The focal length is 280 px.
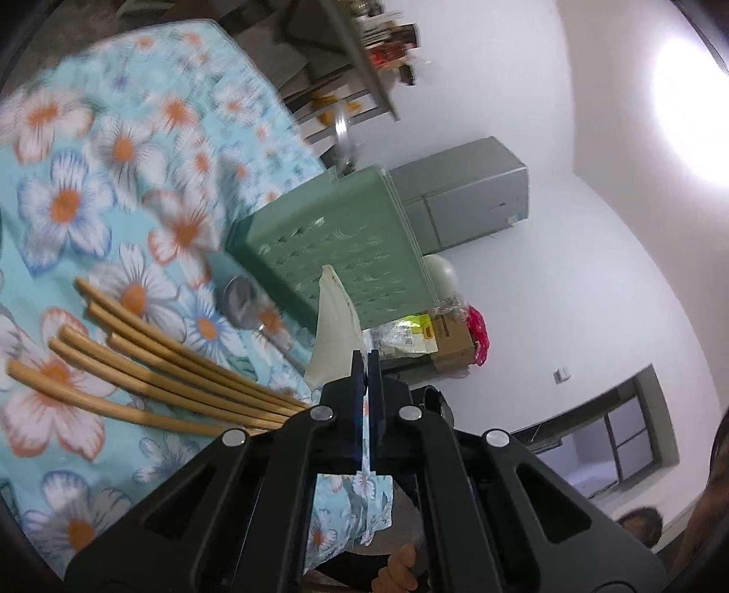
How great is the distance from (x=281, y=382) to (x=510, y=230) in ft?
8.717

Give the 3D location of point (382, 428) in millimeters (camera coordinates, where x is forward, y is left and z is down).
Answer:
(76, -5, 41)

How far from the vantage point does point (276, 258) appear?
226 millimetres

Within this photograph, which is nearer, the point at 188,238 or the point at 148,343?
the point at 148,343

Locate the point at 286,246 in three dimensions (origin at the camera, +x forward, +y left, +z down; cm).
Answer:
(21.7, 6.4, -3.6)

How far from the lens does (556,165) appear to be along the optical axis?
94.03 inches

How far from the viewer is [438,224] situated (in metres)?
2.196

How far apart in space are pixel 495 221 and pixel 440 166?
2.157 feet

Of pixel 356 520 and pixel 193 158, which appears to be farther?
pixel 356 520

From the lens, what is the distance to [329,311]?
0.146 metres

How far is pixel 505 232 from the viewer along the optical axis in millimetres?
2373

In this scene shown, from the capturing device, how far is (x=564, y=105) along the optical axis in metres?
1.828

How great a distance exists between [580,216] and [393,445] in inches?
119.61

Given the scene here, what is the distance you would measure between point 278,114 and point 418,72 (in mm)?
1856

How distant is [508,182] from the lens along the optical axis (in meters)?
1.886

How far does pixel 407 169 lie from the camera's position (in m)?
2.276

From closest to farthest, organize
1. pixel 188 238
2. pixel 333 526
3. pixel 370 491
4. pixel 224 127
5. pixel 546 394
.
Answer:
pixel 188 238, pixel 333 526, pixel 224 127, pixel 370 491, pixel 546 394

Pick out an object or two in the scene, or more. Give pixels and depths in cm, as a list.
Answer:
- grey fridge [469,196]: 199.1 cm
- white ceramic spoon [335,329]: 14.3 cm
